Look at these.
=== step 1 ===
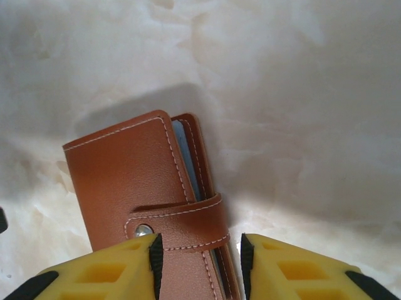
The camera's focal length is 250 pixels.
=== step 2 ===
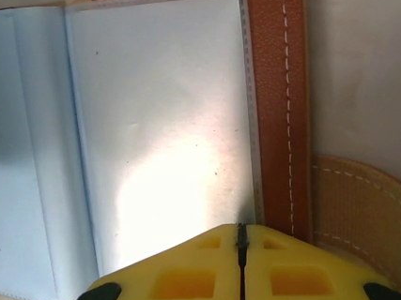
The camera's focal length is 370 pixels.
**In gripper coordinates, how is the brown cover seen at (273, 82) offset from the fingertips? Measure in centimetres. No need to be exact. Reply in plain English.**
1cm to the right, 4cm up and 1cm forward in the gripper frame.

